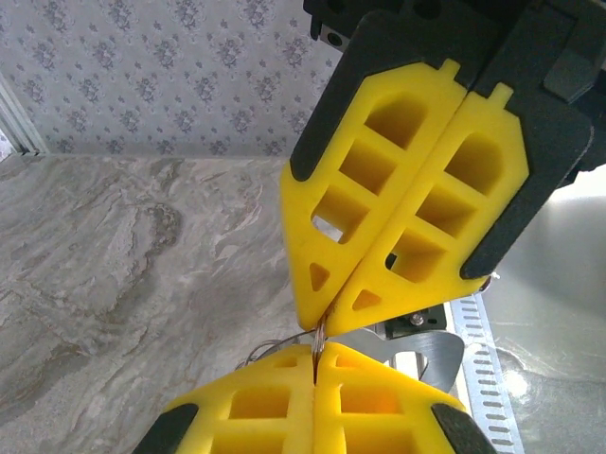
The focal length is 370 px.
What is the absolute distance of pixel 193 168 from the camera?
0.674 metres

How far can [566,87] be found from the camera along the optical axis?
0.242 feet

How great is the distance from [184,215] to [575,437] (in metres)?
0.547

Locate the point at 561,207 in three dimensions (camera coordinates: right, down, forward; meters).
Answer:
(0.386, -0.031, 0.560)

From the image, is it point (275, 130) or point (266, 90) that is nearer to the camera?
point (266, 90)

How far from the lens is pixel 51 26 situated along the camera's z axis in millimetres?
635

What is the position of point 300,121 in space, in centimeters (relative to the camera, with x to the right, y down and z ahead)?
(-1.3, -20.5, 71.6)

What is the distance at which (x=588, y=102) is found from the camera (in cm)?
9.9

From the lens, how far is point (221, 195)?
2.020 feet

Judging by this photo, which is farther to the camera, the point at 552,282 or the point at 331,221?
the point at 552,282

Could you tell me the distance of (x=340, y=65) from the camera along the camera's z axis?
0.077 metres

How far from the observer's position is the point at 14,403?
1.256 ft

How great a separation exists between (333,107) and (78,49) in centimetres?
77.4

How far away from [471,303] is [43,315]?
0.529 metres

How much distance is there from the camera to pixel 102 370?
405 mm

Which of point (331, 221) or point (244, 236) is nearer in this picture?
point (331, 221)

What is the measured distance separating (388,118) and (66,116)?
2.861 feet

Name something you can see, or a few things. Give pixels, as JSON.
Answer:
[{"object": "keyring", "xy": [321, 335]}]
